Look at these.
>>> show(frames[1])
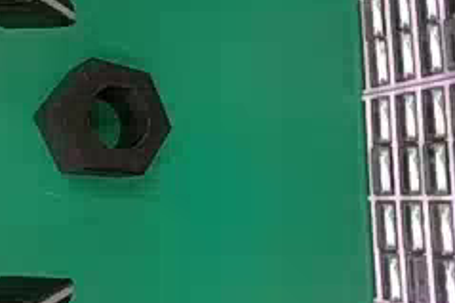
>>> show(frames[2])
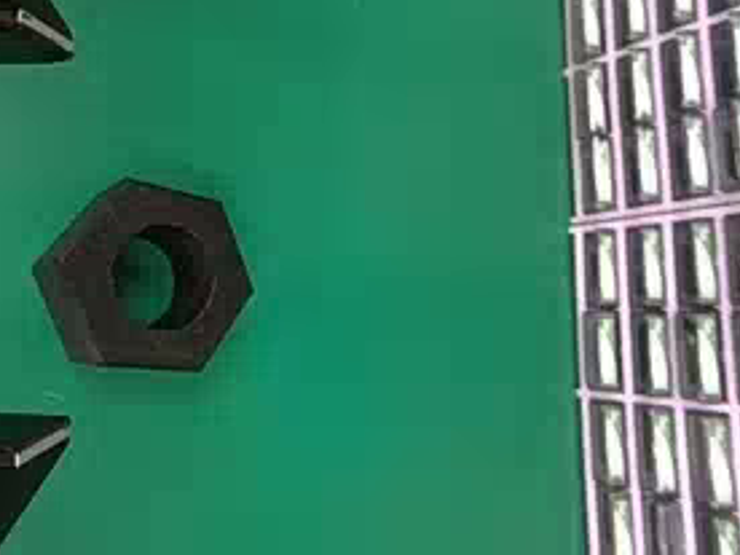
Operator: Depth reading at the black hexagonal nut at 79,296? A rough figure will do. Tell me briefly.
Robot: About 248 millimeters from the camera.
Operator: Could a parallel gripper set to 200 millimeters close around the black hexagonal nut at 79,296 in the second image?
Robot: yes
